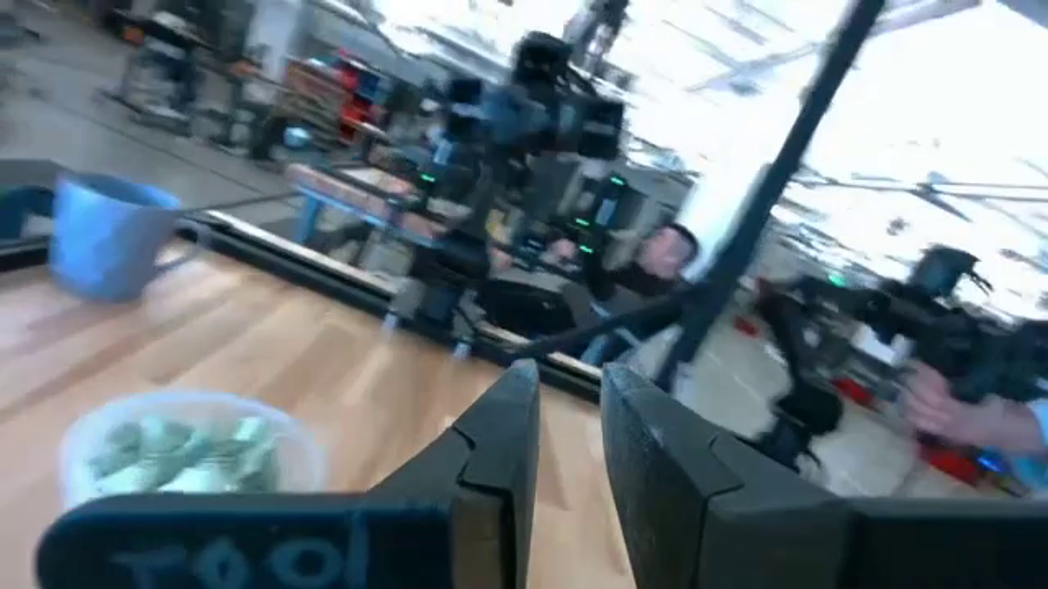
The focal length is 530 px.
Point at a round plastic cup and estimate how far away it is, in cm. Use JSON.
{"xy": [198, 408], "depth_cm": 27.6}
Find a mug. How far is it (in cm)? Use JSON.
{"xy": [118, 215], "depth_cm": 46.2}
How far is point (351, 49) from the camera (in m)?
4.66
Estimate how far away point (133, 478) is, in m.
0.22
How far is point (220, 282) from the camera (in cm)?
64.1
